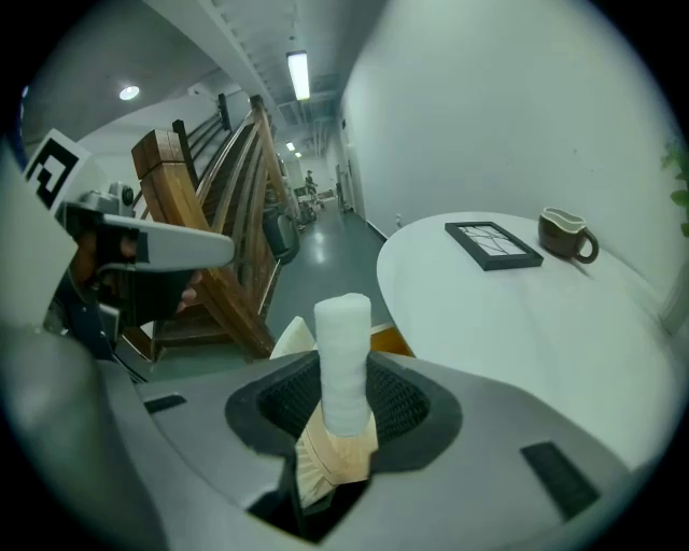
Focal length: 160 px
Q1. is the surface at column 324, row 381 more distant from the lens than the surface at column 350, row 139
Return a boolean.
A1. False

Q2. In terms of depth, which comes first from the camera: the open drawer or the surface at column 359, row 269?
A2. No open drawer in view.

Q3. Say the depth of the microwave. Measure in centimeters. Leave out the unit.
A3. Not in the image.

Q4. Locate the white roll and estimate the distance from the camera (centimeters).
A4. column 342, row 350, 9.1 cm

